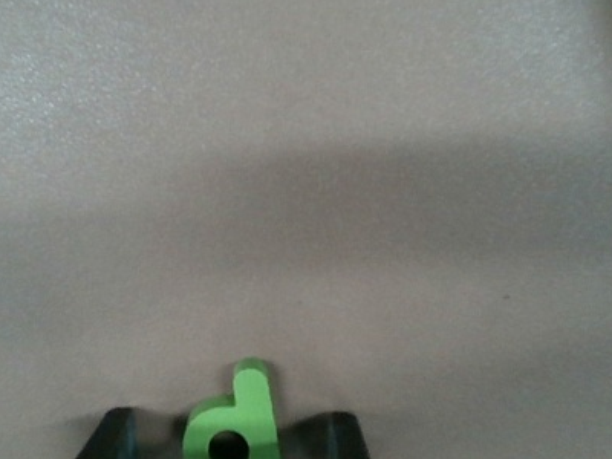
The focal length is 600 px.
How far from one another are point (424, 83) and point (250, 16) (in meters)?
0.044

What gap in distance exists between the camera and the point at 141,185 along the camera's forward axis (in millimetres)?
142

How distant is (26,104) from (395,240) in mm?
95

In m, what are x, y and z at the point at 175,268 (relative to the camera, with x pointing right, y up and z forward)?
(-0.033, -0.010, 0.145)

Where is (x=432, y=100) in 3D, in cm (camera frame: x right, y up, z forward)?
(2.9, 3.0, 14.2)

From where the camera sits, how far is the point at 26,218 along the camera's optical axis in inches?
5.58

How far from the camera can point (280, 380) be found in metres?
0.151

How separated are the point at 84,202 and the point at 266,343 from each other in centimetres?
5.7

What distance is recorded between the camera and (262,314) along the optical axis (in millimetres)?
148

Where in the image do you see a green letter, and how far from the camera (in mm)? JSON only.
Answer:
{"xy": [231, 432], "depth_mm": 152}

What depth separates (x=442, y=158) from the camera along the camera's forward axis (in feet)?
0.474

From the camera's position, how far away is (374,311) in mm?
149

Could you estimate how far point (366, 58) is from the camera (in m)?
0.140

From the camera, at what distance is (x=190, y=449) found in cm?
14.4

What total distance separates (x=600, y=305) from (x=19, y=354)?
0.484 ft
